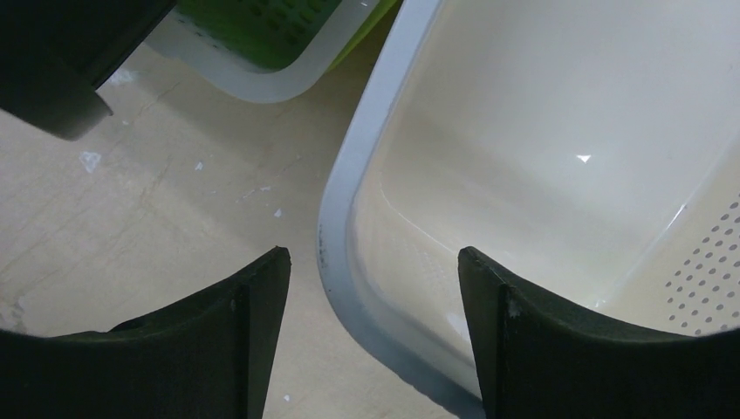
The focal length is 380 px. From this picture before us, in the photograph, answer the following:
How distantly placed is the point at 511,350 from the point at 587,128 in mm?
265

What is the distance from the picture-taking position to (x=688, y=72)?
292 millimetres

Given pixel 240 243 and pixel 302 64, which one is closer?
pixel 302 64

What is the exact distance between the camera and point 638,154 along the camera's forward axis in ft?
0.99

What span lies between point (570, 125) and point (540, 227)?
3.33 inches

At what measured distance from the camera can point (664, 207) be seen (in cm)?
30.9

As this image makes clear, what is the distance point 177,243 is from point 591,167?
1.122 ft

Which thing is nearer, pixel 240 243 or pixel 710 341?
pixel 710 341

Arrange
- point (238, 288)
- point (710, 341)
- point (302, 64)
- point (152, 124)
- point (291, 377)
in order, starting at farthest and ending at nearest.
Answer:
1. point (291, 377)
2. point (152, 124)
3. point (302, 64)
4. point (238, 288)
5. point (710, 341)

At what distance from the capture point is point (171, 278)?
0.31 meters

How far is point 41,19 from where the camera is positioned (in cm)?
7.6

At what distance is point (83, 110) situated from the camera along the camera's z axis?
9.3cm

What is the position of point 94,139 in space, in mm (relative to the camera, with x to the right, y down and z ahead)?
(-221, -59, 291)

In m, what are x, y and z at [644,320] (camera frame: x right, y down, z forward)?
(0.230, 0.091, 0.320)

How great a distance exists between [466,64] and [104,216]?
1.025 ft

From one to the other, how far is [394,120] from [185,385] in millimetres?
251

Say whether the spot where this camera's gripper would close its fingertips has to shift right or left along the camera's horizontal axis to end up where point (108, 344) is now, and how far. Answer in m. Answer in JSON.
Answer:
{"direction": "left", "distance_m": 0.035}

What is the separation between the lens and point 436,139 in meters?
0.30

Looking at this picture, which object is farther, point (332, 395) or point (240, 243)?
point (332, 395)

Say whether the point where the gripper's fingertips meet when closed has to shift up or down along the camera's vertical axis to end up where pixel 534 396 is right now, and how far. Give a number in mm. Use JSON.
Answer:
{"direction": "down", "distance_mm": 23}

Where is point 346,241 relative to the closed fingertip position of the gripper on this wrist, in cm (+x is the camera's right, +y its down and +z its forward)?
(-0.7, -0.8, -4.2)

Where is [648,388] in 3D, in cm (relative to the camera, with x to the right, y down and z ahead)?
(3.7, 2.4, 5.1)

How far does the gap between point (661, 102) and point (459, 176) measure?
170 millimetres

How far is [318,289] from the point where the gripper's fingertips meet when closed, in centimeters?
17.8

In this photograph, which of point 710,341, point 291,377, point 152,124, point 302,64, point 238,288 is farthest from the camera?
point 291,377

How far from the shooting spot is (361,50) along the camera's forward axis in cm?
28.4

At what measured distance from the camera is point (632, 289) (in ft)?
1.05
